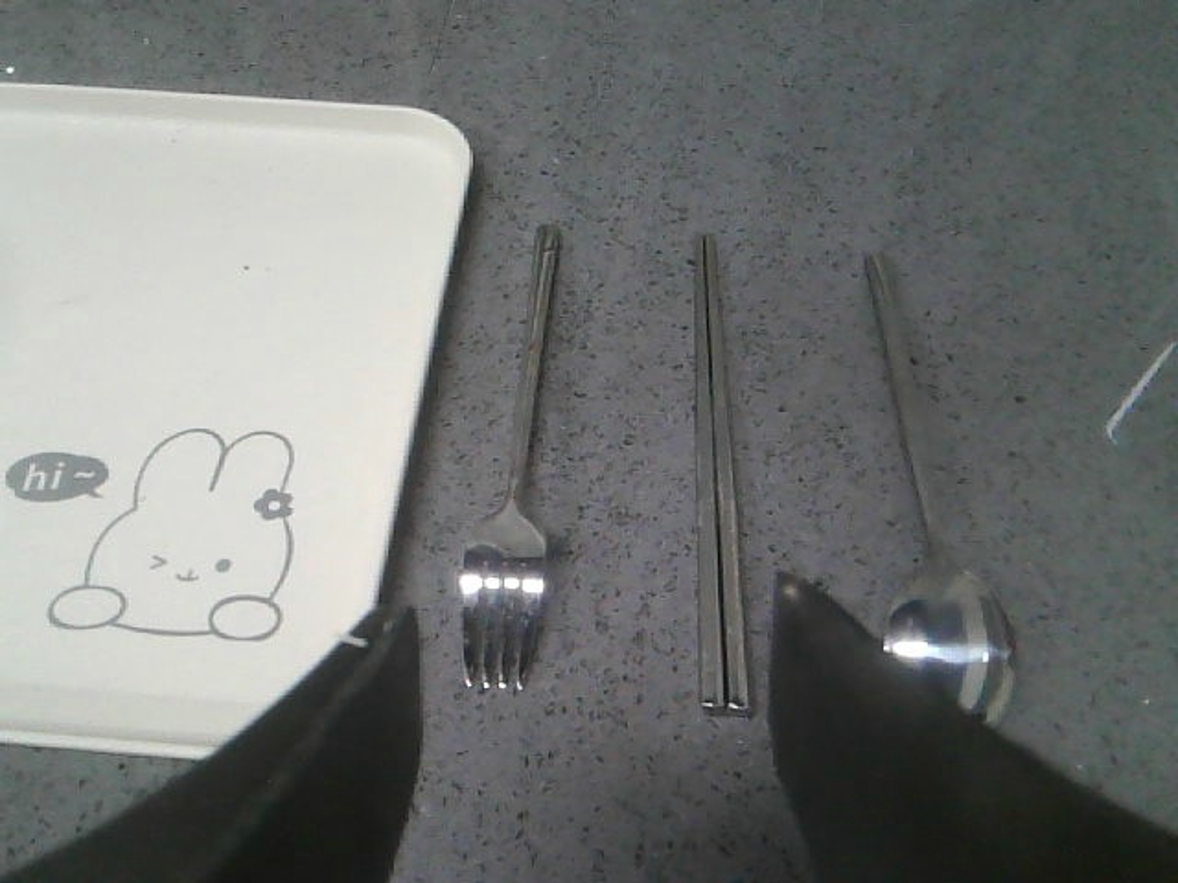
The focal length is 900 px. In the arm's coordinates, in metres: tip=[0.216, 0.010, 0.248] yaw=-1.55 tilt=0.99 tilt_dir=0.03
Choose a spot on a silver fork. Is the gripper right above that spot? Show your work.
Silver fork: at (505, 574)
Spot straight below the gripper: (624, 878)
Gap right in the picture ~ -0.033 m
Gap up in the picture ~ 0.083 m
Picture right, in the arm's axes = (cos(yaw), sin(yaw)) = (cos(-1.55), sin(-1.55)) = (0.021, -1.000)
Picture up, in the arm's axes = (-sin(yaw), cos(yaw)) = (1.000, 0.021)
Move = gap right * picture right + gap up * picture up = -0.033 * (0.021, -1.000) + 0.083 * (1.000, 0.021) = (0.082, 0.035) m
Target = tip + move = (0.216, 0.010) + (0.082, 0.035) = (0.298, 0.045) m
Length of the move = sqrt(0.082**2 + 0.035**2) = 0.089 m
Lined up (within 0.02 m)? 0.089 >= 0.02, so no
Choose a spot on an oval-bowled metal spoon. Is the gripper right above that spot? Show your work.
Oval-bowled metal spoon: at (950, 633)
Spot straight below the gripper: (624, 878)
Gap right in the picture ~ 0.098 m
Gap up in the picture ~ 0.063 m
Picture right, in the arm's axes = (cos(yaw), sin(yaw)) = (cos(-1.55), sin(-1.55)) = (0.021, -1.000)
Picture up, in the arm's axes = (-sin(yaw), cos(yaw)) = (1.000, 0.021)
Move = gap right * picture right + gap up * picture up = 0.098 * (0.021, -1.000) + 0.063 * (1.000, 0.021) = (0.065, -0.097) m
Target = tip + move = (0.216, 0.010) + (0.065, -0.097) = (0.281, -0.087) m
Length of the move = sqrt(0.065**2 + (-0.097)**2) = 0.117 m
Lined up (within 0.02 m)? 0.117 >= 0.02, so no
